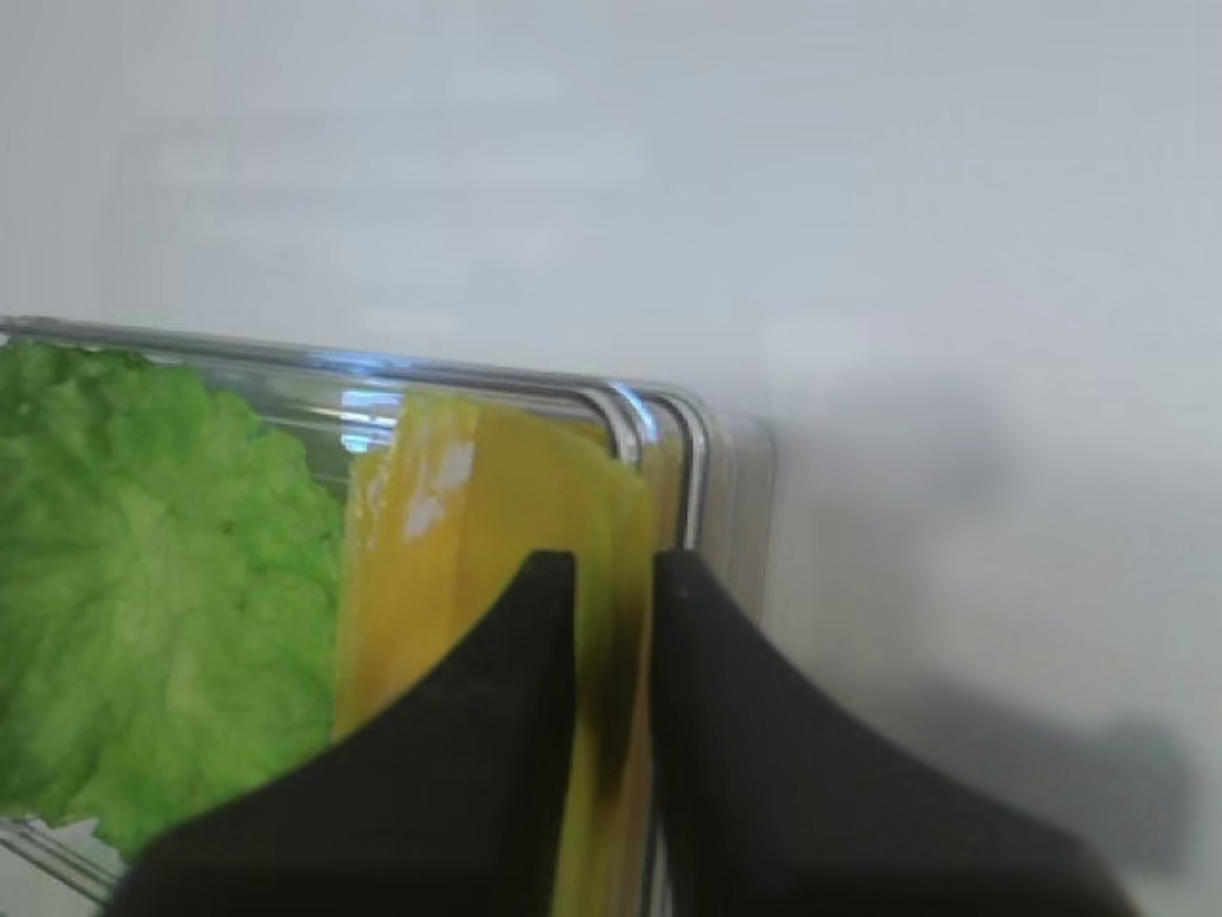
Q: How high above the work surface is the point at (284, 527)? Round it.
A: Approximately 3cm
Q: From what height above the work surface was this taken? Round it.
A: Approximately 18cm
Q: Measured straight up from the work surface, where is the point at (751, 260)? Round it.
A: Approximately 0cm
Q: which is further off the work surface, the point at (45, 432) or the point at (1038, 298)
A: The point at (45, 432)
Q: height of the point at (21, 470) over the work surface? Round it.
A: Approximately 5cm
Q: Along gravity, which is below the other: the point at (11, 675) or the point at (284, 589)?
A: The point at (284, 589)
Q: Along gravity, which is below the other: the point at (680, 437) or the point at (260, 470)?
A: The point at (260, 470)
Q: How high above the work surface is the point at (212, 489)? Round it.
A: Approximately 4cm
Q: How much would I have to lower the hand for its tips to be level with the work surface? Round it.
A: Approximately 8cm
